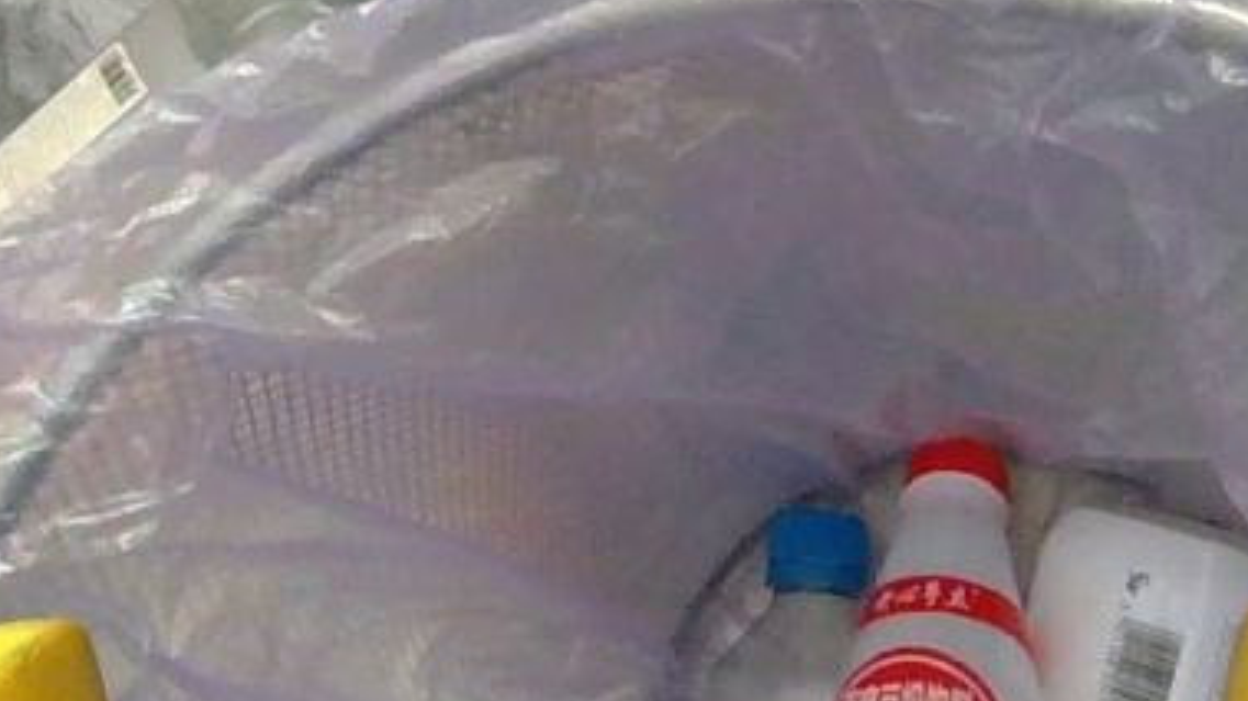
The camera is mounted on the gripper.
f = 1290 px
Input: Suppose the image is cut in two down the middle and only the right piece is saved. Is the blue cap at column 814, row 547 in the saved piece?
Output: Yes
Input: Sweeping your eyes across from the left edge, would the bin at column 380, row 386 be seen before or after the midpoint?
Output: Before
